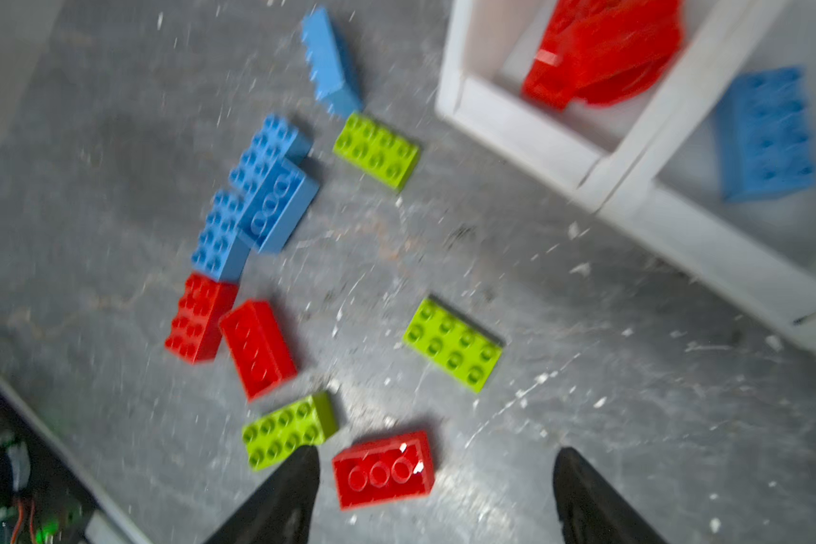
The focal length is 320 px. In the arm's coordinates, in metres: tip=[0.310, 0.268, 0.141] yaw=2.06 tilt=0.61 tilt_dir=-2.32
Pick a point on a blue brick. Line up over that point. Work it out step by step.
Blue brick: at (760, 114)
Where the gripper would land: (475, 380)
Offset right in the image: about 0.158 m
Offset up in the image: about 0.142 m
Image right, in the arm's axes = (cos(yaw), sin(yaw)) = (cos(2.06), sin(2.06)) = (-0.470, 0.883)
Image up, in the arm's axes = (-sin(yaw), cos(yaw)) = (-0.883, -0.470)
Move = offset right * image right + offset up * image up = 0.158 * (-0.470, 0.883) + 0.142 * (-0.883, -0.470) = (-0.200, 0.073) m
New position = tip + move = (0.310, 0.268) + (-0.200, 0.073) = (0.110, 0.341) m
Length of the move = sqrt((-0.200)^2 + 0.073^2) = 0.213 m
Lined up before the move (within 0.02 m)? 0.213 >= 0.02, so no
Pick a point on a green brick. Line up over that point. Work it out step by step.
Green brick: at (379, 151)
Where the gripper would land: (475, 380)
Offset right in the image: about -0.070 m
Offset up in the image: about 0.155 m
Image right, in the arm's axes = (cos(yaw), sin(yaw)) = (cos(2.06), sin(2.06)) = (-0.470, 0.883)
Image up, in the arm's axes = (-sin(yaw), cos(yaw)) = (-0.883, -0.470)
Move = offset right * image right + offset up * image up = -0.070 * (-0.470, 0.883) + 0.155 * (-0.883, -0.470) = (-0.104, -0.135) m
New position = tip + move = (0.310, 0.268) + (-0.104, -0.135) = (0.206, 0.133) m
Length of the move = sqrt((-0.104)^2 + (-0.135)^2) = 0.170 m
Lined up before the move (within 0.02 m)? 0.170 >= 0.02, so no
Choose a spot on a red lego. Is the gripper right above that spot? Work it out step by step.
Red lego: at (382, 471)
Where the gripper would land: (475, 380)
Offset right in the image: about -0.062 m
Offset up in the image: about -0.057 m
Image right, in the arm's axes = (cos(yaw), sin(yaw)) = (cos(2.06), sin(2.06)) = (-0.470, 0.883)
Image up, in the arm's axes = (-sin(yaw), cos(yaw)) = (-0.883, -0.470)
Move = offset right * image right + offset up * image up = -0.062 * (-0.470, 0.883) + (-0.057) * (-0.883, -0.470) = (0.079, -0.028) m
New position = tip + move = (0.310, 0.268) + (0.079, -0.028) = (0.389, 0.240) m
Length of the move = sqrt(0.079^2 + (-0.028)^2) = 0.084 m
Lined up (within 0.02 m)? 0.084 >= 0.02, so no
